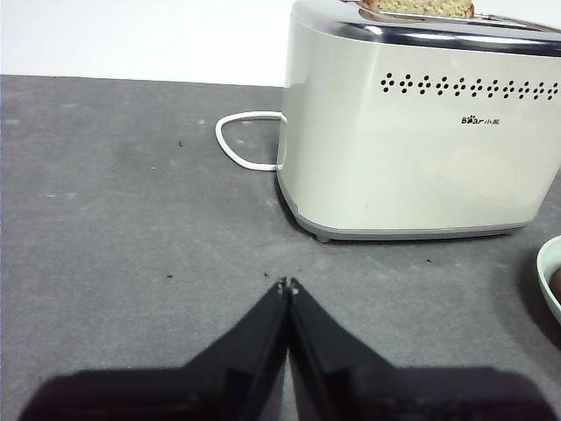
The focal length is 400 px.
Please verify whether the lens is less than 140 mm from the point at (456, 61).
no
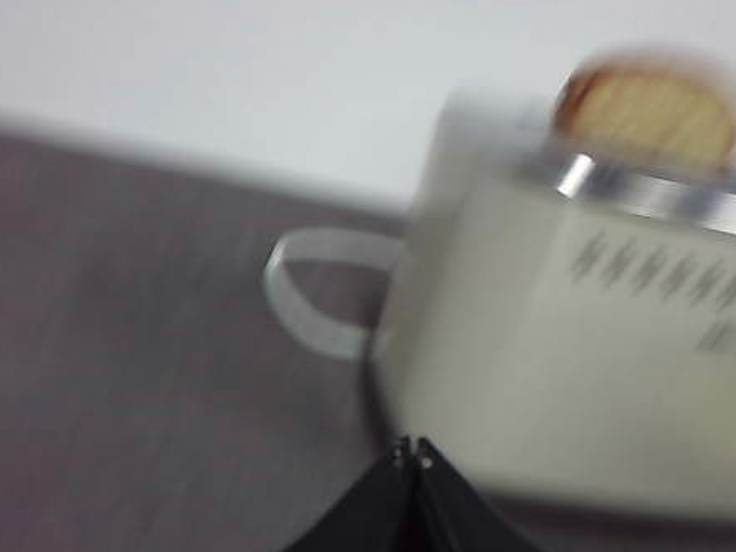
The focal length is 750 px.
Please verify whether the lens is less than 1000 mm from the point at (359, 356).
yes
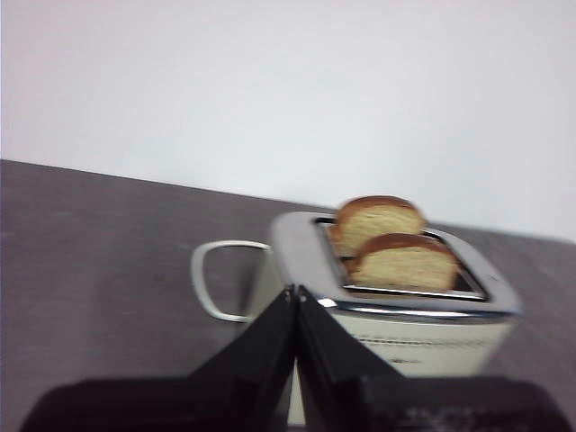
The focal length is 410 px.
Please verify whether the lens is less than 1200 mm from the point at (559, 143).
yes
